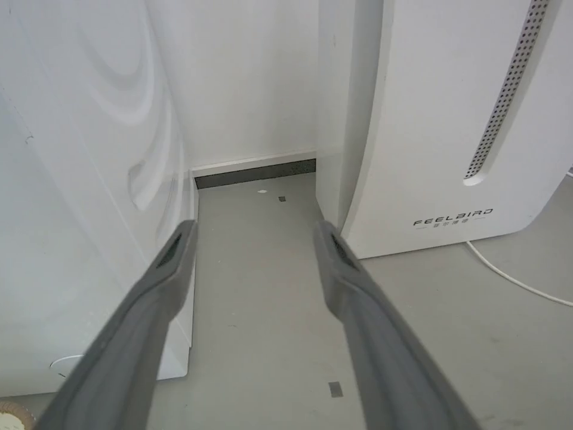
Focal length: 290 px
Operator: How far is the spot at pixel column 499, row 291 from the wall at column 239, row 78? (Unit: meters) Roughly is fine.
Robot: 0.67 m.
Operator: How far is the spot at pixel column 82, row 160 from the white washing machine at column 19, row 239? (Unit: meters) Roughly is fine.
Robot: 0.08 m.
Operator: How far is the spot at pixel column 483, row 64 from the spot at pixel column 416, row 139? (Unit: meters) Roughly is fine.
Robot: 0.11 m.
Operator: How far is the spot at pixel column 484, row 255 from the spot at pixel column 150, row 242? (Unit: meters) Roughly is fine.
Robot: 0.63 m.
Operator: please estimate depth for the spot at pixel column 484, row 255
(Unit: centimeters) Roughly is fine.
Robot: 63 cm.
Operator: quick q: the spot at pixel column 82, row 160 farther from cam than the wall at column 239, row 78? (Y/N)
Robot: N.
